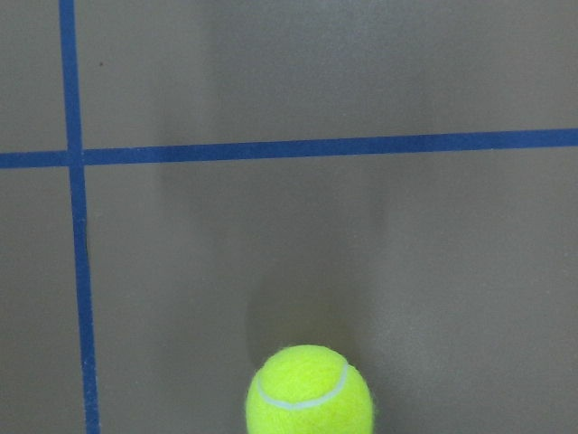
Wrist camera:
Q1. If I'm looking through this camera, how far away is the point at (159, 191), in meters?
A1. Approx. 0.261 m

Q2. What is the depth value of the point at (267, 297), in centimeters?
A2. Approx. 26.1 cm

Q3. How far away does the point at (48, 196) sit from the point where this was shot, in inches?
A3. Approx. 10.6 in

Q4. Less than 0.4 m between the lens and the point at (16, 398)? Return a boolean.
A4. True

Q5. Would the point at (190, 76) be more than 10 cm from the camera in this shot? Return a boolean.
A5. True

